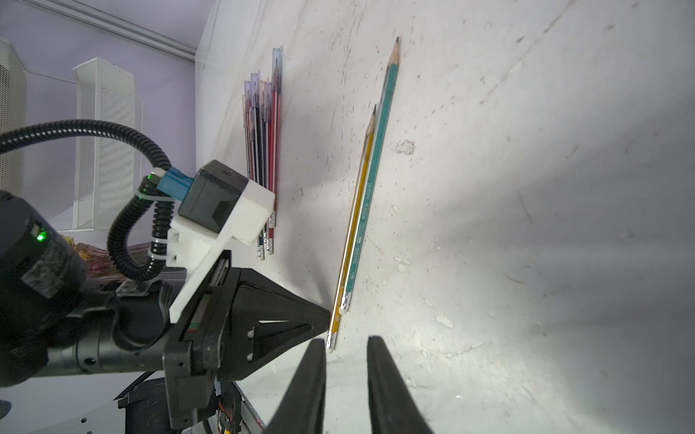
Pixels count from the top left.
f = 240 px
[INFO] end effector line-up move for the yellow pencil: Right: 8 millimeters, up: 5 millimeters.
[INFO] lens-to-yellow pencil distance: 188 millimeters.
